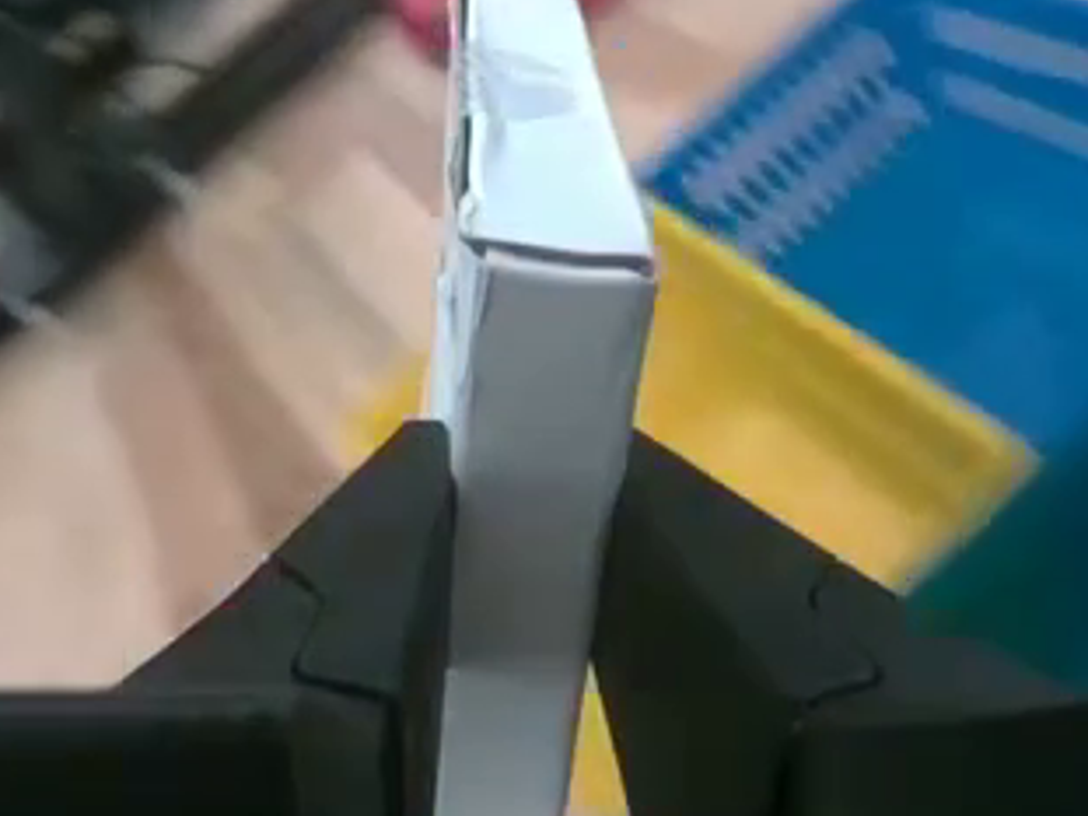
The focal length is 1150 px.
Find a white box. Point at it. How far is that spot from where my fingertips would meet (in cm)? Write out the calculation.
Where the fingertips would meet: pixel (516, 461), depth ≈ 10.9 cm
White box: pixel (547, 253), depth ≈ 8.3 cm
Ahead = object depth − fingertip depth = 8.3 − 10.9 = -2.6 cm
Right of the fingertips ≈ 0.0 cm
Down from the fingertips ≈ -1.9 cm
Total distance = √(ahead² + right² + down²) = √((-2.6)² + 0.0² + (-1.9)²) = 3.2 cm
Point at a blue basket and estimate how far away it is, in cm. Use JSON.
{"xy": [1019, 166], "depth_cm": 33.9}
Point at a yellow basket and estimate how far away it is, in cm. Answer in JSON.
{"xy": [827, 432], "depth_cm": 31.0}
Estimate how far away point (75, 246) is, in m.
0.63
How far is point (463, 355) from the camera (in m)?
0.09
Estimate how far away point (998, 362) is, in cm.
30.4
